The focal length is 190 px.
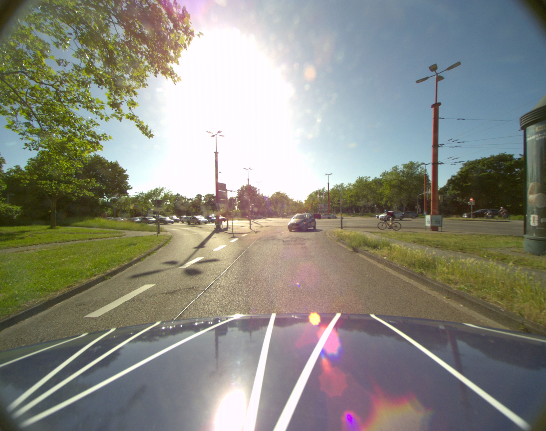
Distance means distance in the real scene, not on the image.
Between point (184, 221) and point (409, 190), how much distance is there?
215 feet

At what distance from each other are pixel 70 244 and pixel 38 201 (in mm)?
21469

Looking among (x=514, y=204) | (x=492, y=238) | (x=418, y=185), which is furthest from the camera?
(x=418, y=185)

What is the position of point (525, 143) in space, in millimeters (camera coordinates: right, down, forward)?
(8076, -2393, 6158)

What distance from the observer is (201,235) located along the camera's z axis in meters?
17.1

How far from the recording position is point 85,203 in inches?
1119

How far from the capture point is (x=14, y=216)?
63.4ft

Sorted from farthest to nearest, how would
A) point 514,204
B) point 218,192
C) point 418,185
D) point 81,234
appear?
point 418,185, point 514,204, point 218,192, point 81,234

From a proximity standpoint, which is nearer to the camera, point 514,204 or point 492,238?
point 492,238

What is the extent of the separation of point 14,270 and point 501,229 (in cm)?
2959

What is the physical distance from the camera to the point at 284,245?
33.5 ft

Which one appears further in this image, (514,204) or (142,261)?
(514,204)

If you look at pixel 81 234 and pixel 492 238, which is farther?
pixel 81 234

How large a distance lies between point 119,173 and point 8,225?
18.9 metres

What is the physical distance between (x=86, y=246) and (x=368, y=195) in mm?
68445

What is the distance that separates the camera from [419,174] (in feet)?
197

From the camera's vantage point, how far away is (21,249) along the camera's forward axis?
36.6ft

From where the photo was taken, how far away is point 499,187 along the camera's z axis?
150ft

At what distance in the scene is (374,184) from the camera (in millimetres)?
77077

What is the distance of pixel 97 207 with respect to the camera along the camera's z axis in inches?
1236

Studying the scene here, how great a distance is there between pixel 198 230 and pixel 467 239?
23.4 meters

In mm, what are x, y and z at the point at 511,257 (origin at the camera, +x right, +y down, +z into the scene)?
(7647, 1266, 6171)

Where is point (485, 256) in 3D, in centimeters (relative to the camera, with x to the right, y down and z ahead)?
(692, 126, 628)
